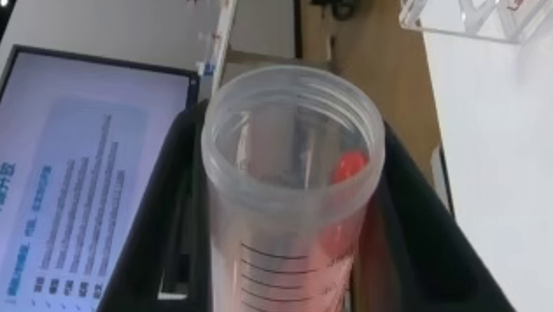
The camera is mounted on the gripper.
How far into the scene is the point at (21, 295), counting from the camera? A rough figure will do. Use a full sentence. Answer: The range from the camera to the point at (21, 295) is 9 ft.
From the camera, how far is the point at (81, 18)? A rough figure will do. Use a full sentence. Answer: Measured from the camera, the point at (81, 18) is 13 ft away.
Find the real distance, not the image one, between the point at (81, 18) and the point at (238, 48). A rough figure will do. Use a full sentence. Answer: A straight line from the point at (81, 18) to the point at (238, 48) would be 4 ft long.
depth from camera for the point at (238, 48)
A rough figure will do. Use a full sentence. Answer: Judging by eye, the point at (238, 48) is 14 ft from the camera.
Which has the larger depth value, the point at (503, 223) or the point at (27, 27)? Use a full sentence. Answer: For the point at (503, 223) versus the point at (27, 27), the deeper object is the point at (27, 27).
Quick one: depth of the point at (207, 65)? A rough figure will do. Use a full sentence. Answer: The range from the camera to the point at (207, 65) is 10 ft.
What is the distance between the camera and the point at (142, 162)? A rough figure will do. Use a full sentence. Answer: Seen from the camera, the point at (142, 162) lies at a depth of 10 ft.
